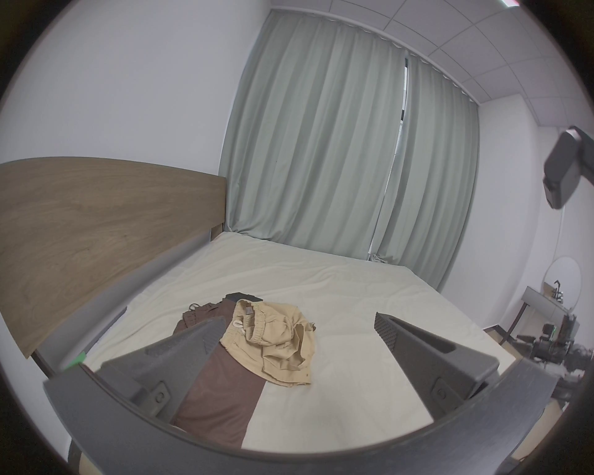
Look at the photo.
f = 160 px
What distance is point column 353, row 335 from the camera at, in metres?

Point column 353, row 335 sits about 0.558 metres away.

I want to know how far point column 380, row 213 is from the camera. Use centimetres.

145.2 centimetres or so.

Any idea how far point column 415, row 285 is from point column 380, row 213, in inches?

Around 29.2 inches.

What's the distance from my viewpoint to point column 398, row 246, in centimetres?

152.8 centimetres or so.

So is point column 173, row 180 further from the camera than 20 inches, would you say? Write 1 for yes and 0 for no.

1

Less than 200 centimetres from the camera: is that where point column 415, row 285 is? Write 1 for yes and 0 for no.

1

